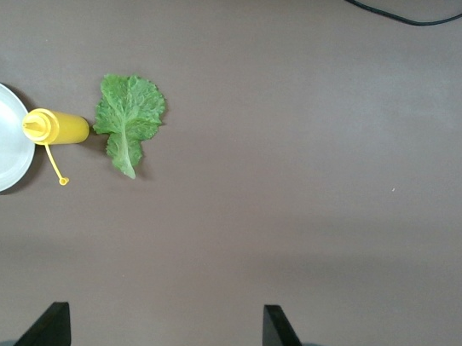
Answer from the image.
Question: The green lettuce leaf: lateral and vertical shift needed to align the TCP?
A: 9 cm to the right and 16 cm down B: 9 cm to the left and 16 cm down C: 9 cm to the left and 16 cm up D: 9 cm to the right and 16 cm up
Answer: C

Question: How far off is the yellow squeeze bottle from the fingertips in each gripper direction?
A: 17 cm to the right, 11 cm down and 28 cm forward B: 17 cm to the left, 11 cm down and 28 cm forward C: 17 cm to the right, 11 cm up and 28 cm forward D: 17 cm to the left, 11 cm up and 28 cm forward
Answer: D

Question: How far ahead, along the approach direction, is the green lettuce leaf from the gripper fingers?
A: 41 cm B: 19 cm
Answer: A

